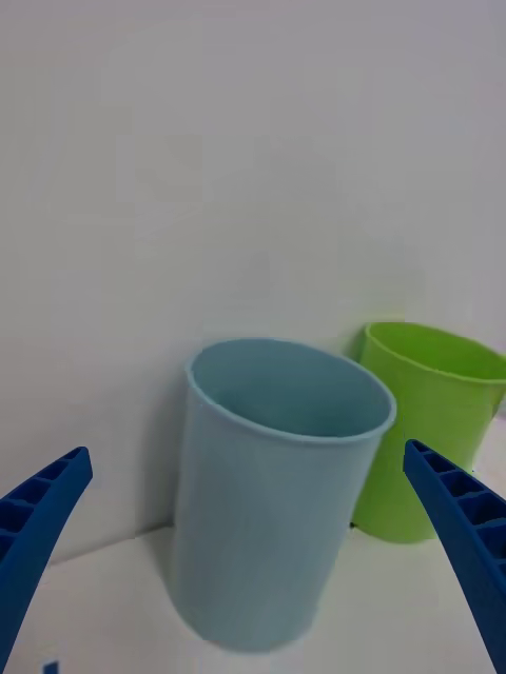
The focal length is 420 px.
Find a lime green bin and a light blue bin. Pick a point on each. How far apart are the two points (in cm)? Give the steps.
Lime green bin: at (448, 394), depth ≈ 40.9 cm
Light blue bin: at (273, 461), depth ≈ 26.6 cm
Offset in the image plane ≈ 18.3 cm
Depth offset = 40.9 − 26.6 = 14.3 cm
Total distance = √(offset in the image plane² + depth offset²) = √(18.3² + 14.3²) = 23.2 cm
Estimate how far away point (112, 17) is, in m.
0.24
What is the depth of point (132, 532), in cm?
43.5
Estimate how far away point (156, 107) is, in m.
0.27
